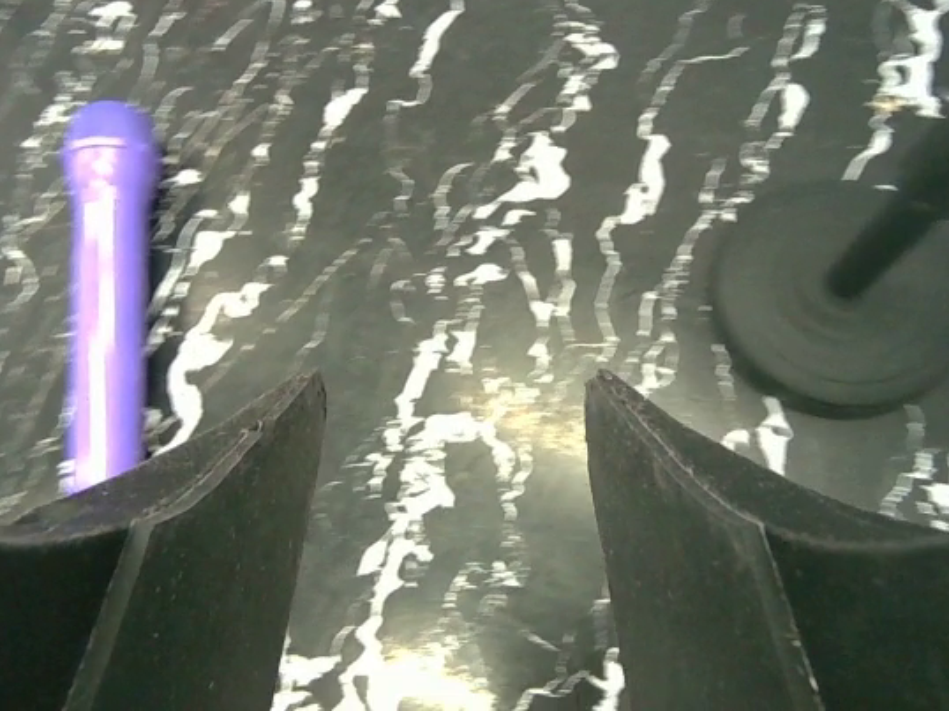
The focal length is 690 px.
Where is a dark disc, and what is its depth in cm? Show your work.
Location: (836, 357)
Opposite edges: (818, 184), (860, 415)
Apparent span = √((860 − 818)² + (415 − 184)²) = 235 px
Actual span ≈ 10.6 cm
Depth = focal length × actual span / apparent span = 690 × 10.6 / 235 = 31.1 cm
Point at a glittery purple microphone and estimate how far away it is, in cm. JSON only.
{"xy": [112, 159], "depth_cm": 36.4}
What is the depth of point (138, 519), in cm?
7.2
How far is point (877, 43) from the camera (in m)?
0.35
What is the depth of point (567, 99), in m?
0.37
